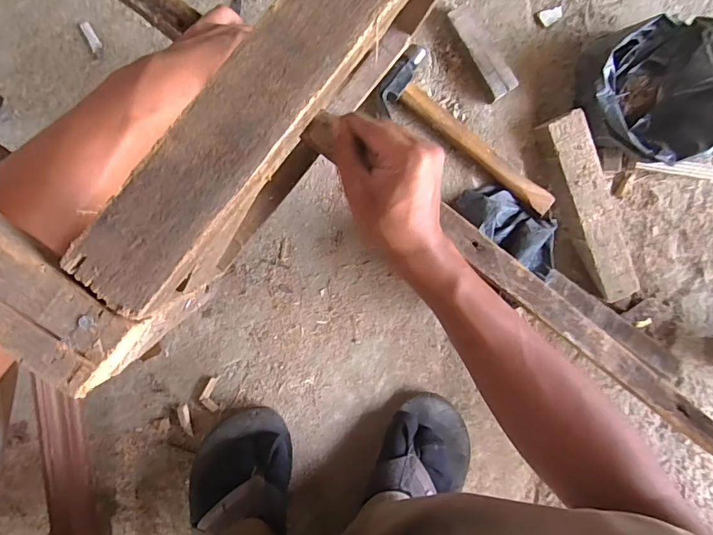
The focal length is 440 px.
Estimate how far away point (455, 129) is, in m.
0.508
